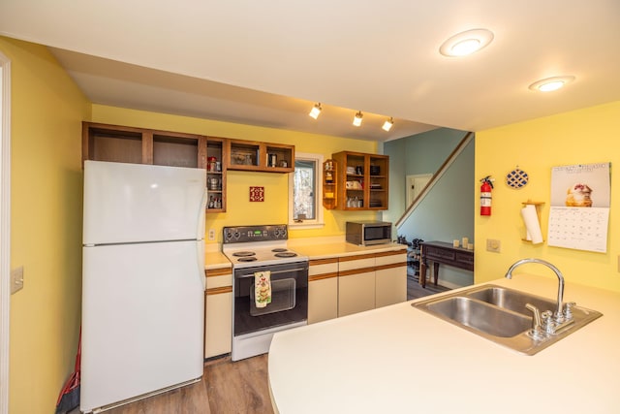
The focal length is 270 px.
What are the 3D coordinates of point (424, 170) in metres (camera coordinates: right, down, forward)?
(2.31, -0.74, 5.50)

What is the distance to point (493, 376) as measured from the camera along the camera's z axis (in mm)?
945

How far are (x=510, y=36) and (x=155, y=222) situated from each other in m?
2.24

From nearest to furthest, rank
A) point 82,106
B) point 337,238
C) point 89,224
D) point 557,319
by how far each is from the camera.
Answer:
point 557,319, point 89,224, point 82,106, point 337,238

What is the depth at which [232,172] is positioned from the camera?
302 centimetres

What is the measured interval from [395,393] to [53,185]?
2.16 meters

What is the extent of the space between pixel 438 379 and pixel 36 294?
1987mm

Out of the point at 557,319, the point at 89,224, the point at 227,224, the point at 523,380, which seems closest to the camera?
the point at 523,380

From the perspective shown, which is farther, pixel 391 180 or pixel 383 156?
pixel 391 180

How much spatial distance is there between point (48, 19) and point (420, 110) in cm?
207

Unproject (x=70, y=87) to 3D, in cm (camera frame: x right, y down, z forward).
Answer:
(-170, -84, 194)

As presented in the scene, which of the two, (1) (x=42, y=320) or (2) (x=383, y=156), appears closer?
(1) (x=42, y=320)

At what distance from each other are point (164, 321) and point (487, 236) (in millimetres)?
2787

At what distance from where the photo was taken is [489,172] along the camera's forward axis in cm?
246

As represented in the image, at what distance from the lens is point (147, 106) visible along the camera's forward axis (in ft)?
8.26

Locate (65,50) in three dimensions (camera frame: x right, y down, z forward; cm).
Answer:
(-143, -91, 160)

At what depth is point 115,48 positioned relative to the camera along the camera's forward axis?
1.25 metres

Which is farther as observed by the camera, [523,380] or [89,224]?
[89,224]

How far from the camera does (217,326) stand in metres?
2.38

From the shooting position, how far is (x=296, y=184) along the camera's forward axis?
3418 millimetres

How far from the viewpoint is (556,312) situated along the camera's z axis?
1391 millimetres

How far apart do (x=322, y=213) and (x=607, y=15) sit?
112 inches

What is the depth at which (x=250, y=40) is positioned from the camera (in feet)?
3.82
